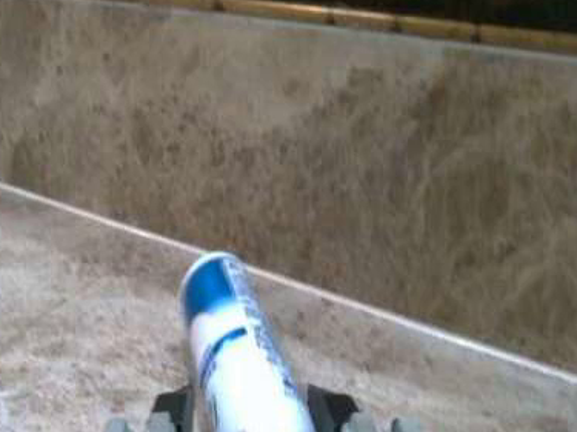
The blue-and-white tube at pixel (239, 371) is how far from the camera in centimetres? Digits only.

20.7

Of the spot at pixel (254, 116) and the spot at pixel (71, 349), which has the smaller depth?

spot at pixel (71, 349)

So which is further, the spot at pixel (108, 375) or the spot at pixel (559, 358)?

spot at pixel (559, 358)

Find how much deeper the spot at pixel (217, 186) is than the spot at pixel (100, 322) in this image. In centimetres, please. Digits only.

5.4

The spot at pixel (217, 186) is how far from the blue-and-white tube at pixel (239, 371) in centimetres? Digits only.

14.5

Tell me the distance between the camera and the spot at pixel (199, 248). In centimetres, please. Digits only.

35.2

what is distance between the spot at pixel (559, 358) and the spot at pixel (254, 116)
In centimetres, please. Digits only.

19.8

